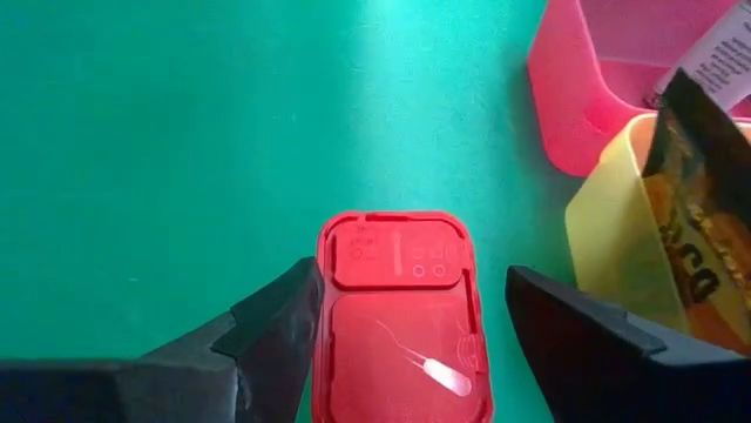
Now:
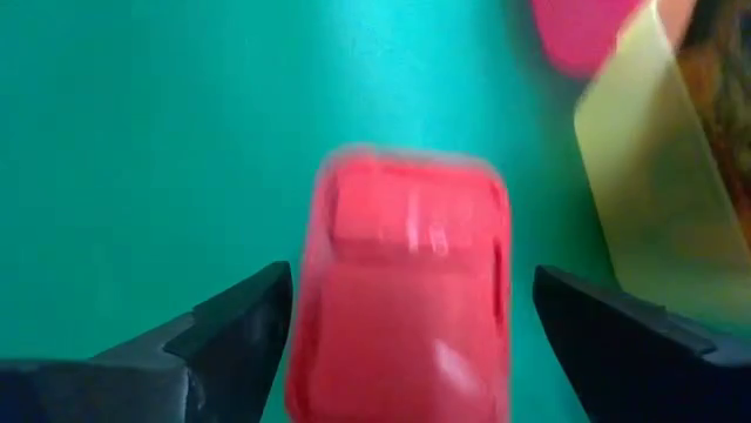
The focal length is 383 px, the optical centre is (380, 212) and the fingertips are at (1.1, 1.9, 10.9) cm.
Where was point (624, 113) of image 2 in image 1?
[604, 217]
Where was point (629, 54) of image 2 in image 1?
[607, 171]
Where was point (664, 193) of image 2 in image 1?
[633, 286]
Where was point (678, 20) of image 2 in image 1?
[646, 151]
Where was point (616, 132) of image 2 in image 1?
[597, 231]
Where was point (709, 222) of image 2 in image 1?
[664, 311]
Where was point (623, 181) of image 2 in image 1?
[602, 272]
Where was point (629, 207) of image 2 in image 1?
[605, 291]
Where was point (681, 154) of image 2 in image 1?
[644, 253]
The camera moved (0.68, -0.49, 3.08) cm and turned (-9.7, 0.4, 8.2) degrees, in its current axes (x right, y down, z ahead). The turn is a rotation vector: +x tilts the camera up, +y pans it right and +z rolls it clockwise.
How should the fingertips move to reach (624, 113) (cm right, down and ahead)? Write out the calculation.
Match in image 1: (604, 217)
Lens distortion: small
With the camera's turn undone = (604, 217) rotated by (9.7, -0.4, -8.2) degrees = (598, 119)
Parallax in x = 598 - 624 = -26 px
Pixels from centre = 598 - 380 = 218 px
Depth = (focal length · move right - pixels from centre · move ahead) / parallax = (383 · 0.68 - 218 · 3.08) / (-26) = (260.44 - 671.44) / (-26) = -411 / (-26) = 15.8 cm
Right of the camera ≈ 10.2 cm
Down from the camera ≈ -4.2 cm
Offset = (right, down, depth) - fingertips = (10.2, -4.2, 15.8) - (1.1, 1.9, 10.9) = (9.1, -6.1, 4.9) cm
Would the fingertips close on that exact spot? no
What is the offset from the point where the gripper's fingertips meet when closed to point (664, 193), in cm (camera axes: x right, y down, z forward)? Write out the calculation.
Match in image 1: (633, 286)
Lens distortion: small
With the camera's turn undone = (633, 286) rotated by (9.7, -0.4, -8.2) degrees = (630, 184)
Parallax in x = 630 - 664 = -34 px
Pixels from centre = 630 - 380 = 250 px
Depth = (focal length · move right - pixels from centre · move ahead) / parallax = (383 · 0.68 - 250 · 3.08) / (-34) = (260.44 - 770) / (-34) = -509.56 / (-34) = 15.0 cm
Right of the camera ≈ 11.3 cm
Down from the camera ≈ -0.8 cm
Offset = (right, down, depth) - fingertips = (11.3, -0.8, 15.0) - (1.1, 1.9, 10.9) = (10.2, -2.7, 4.1) cm
Would the fingertips close on that exact spot? no
